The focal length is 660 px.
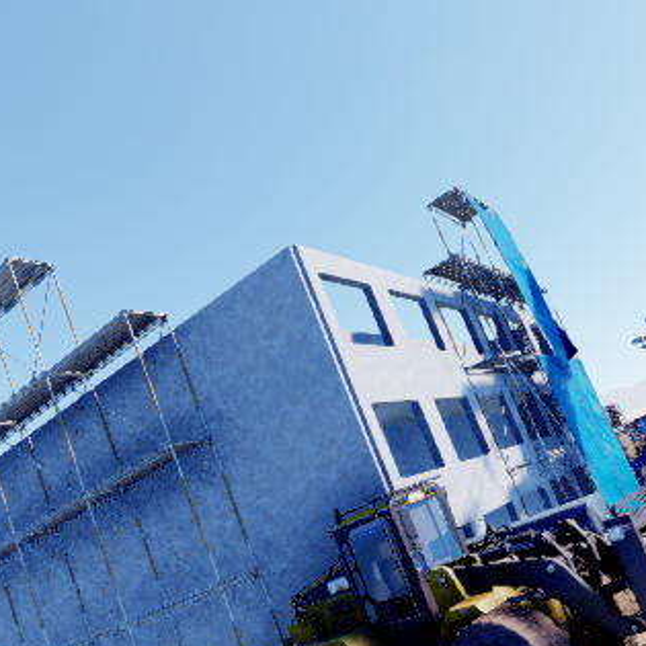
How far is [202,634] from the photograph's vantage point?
19420 millimetres

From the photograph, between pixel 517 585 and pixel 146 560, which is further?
pixel 146 560

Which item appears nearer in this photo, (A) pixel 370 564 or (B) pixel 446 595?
(B) pixel 446 595

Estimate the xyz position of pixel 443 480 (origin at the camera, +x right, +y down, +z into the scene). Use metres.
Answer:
(3.57, 4.72, 18.60)

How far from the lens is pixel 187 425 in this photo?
20241mm

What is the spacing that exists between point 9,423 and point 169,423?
672cm

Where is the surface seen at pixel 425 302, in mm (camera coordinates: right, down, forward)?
(3836, -586, 24393)

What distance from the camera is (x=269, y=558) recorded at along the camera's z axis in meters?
18.1

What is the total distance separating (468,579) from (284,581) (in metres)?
8.62

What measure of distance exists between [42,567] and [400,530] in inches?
705

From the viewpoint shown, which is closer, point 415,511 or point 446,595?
point 446,595

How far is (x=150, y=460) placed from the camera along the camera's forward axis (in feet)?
59.1

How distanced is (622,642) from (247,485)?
11266 mm

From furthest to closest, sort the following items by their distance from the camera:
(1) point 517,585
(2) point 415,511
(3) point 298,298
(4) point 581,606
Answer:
(3) point 298,298 → (2) point 415,511 → (1) point 517,585 → (4) point 581,606

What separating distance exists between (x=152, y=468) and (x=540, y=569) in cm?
1319

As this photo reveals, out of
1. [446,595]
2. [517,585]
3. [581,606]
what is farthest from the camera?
[446,595]

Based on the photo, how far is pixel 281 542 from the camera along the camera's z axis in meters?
17.9

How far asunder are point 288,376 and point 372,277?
200 inches

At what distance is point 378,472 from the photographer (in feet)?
53.8

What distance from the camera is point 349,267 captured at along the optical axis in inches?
810

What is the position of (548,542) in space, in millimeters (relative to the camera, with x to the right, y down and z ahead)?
(3599, 3518, 9807)

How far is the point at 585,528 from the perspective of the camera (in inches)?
544

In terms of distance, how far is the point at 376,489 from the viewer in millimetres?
16380
